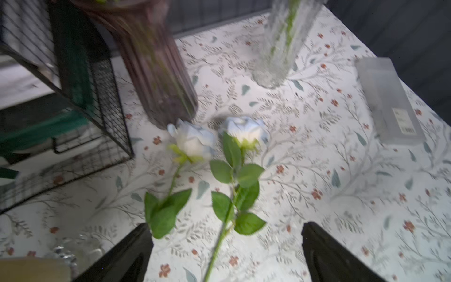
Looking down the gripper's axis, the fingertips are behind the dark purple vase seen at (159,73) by 16.2 cm.
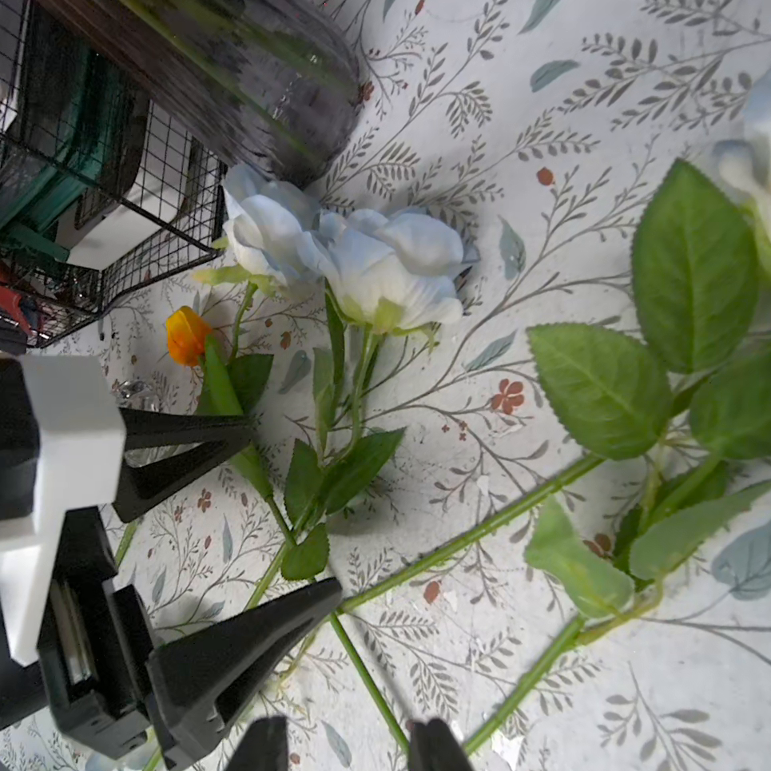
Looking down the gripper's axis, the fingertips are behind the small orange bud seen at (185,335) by 31.9 cm.
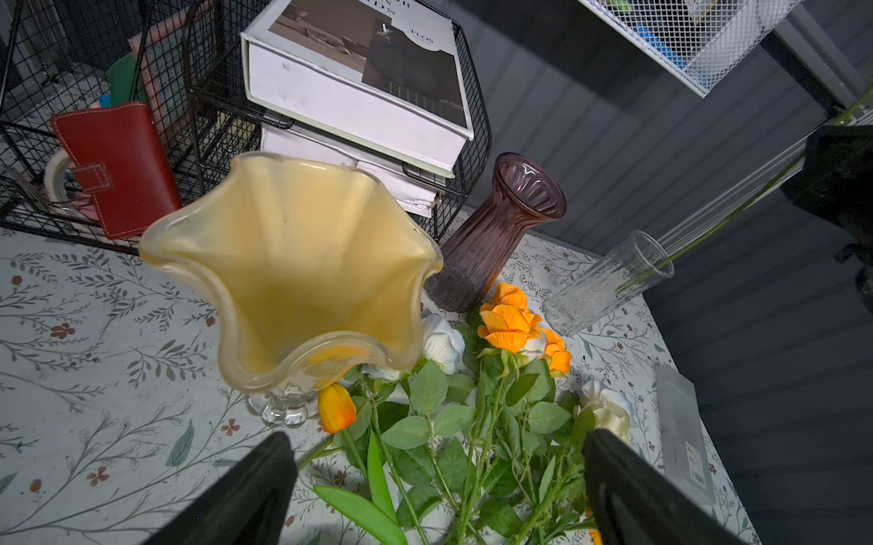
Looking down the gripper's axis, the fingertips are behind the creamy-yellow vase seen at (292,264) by 15.0 cm.
